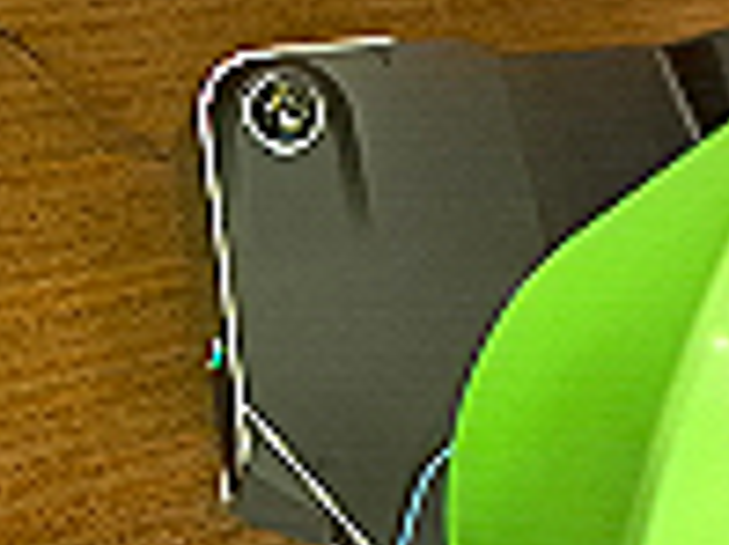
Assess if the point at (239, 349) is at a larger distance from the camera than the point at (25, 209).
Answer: No
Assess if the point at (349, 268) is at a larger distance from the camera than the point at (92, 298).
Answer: No
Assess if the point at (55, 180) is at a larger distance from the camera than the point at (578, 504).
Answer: Yes
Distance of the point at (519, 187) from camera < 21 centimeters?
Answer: No
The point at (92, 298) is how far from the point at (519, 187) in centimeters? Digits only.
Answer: 45.6
